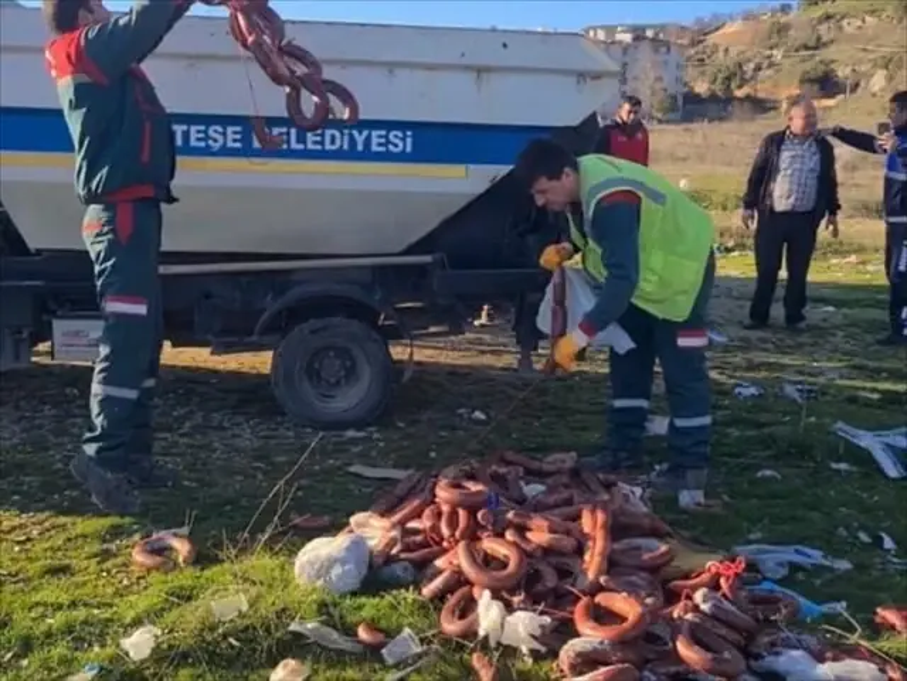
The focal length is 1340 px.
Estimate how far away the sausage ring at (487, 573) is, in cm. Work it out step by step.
Opposite edges: (457, 563), (526, 563)
Actual span ≈ 22.6 cm
Span in the image = 526 - 457 = 69 px
Distance = focal length · actual span / span in the image = 1340 · 22.6 / 69 = 438.9 cm
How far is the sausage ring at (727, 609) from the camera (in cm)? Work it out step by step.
Opposite edges: (694, 592), (754, 632)
Actual span ≈ 22.2 cm
Span in the image = √((754 - 694)² + (632 - 592)²) = 72 px
Distance = focal length · actual span / span in the image = 1340 · 22.2 / 72 = 413.2 cm
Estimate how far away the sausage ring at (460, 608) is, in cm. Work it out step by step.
Opposite edges: (463, 585), (462, 638)
Actual span ≈ 16.6 cm
Span in the image = √((463 - 462)² + (638 - 585)²) = 53 px
Distance = focal length · actual span / span in the image = 1340 · 16.6 / 53 = 419.7 cm
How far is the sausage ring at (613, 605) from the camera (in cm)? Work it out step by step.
Opposite edges: (572, 616), (649, 616)
Actual span ≈ 23.4 cm
Span in the image = 649 - 572 = 77 px
Distance = focal length · actual span / span in the image = 1340 · 23.4 / 77 = 407.2 cm
